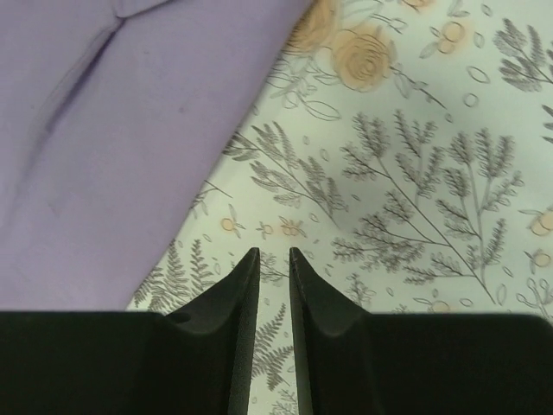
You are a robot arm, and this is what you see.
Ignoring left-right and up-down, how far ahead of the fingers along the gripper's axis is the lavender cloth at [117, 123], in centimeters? About 11.0 centimeters.
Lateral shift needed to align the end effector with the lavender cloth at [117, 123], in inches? 4.2 inches to the left.
